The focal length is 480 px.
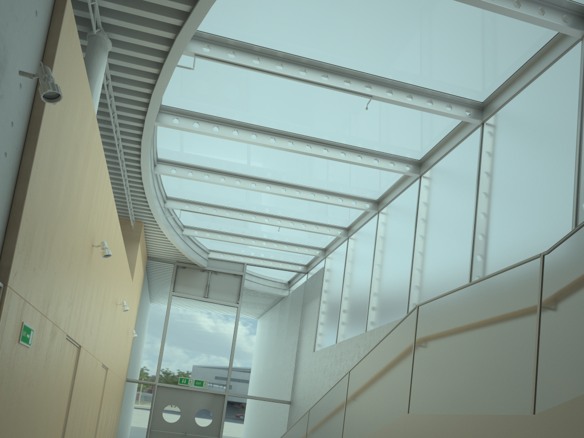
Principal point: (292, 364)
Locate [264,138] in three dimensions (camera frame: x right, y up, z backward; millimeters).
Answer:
(-432, 3594, -7734)

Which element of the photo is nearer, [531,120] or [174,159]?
[531,120]

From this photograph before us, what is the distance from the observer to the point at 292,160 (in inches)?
340

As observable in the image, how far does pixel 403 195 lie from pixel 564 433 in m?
7.31

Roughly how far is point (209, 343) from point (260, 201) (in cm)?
488

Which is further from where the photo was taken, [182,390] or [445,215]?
[182,390]

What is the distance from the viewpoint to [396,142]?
7.81m

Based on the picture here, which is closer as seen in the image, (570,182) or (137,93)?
(570,182)

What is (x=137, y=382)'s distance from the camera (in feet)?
43.9

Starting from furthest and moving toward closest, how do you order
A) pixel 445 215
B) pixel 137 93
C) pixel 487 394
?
1. pixel 445 215
2. pixel 137 93
3. pixel 487 394

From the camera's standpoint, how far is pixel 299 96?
6812 mm

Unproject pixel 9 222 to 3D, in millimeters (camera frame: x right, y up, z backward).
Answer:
(-1779, 893, -3051)

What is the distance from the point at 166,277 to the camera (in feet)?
45.5

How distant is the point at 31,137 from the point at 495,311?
130 inches

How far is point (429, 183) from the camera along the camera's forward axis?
8.06 metres

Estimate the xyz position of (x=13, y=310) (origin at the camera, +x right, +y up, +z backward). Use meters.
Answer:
(-1.84, 0.35, -3.19)

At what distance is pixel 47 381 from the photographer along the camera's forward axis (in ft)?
14.5

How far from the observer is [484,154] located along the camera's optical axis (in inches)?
261

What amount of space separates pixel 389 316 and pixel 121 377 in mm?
6717

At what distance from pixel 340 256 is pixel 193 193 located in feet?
12.7

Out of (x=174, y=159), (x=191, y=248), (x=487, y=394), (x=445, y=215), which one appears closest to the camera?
(x=487, y=394)

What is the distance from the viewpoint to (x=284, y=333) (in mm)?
14634

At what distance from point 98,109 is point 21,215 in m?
4.44
